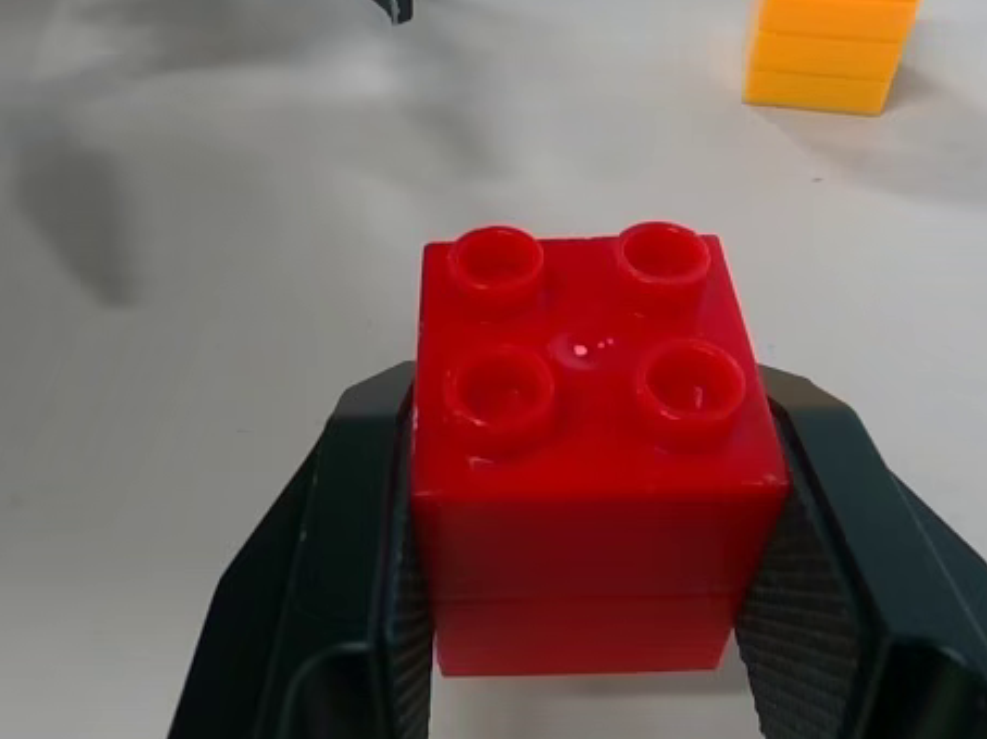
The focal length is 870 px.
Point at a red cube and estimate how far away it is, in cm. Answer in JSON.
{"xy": [596, 459], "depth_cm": 6.8}
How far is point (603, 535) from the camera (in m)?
0.07
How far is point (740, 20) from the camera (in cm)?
21.0
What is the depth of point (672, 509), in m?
0.07
